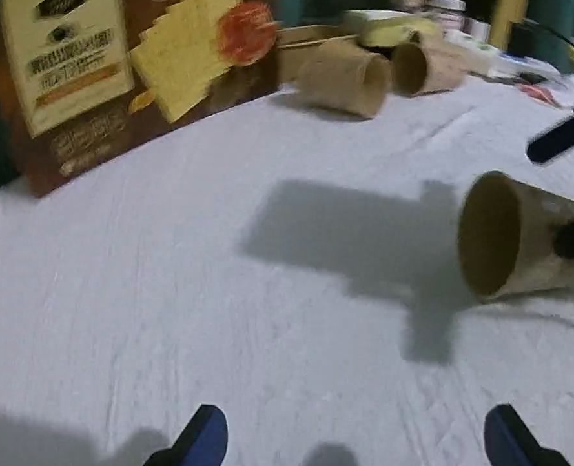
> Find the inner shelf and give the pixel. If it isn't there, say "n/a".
n/a
